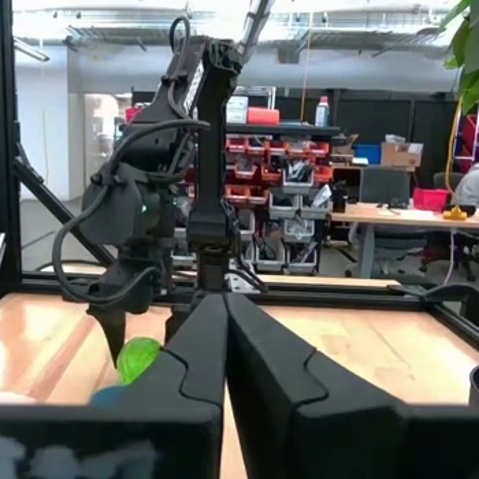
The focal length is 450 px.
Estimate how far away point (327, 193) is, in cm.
232.7
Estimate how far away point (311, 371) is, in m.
0.07
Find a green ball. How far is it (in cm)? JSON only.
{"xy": [141, 349], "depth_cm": 48.7}
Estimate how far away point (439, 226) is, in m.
2.28
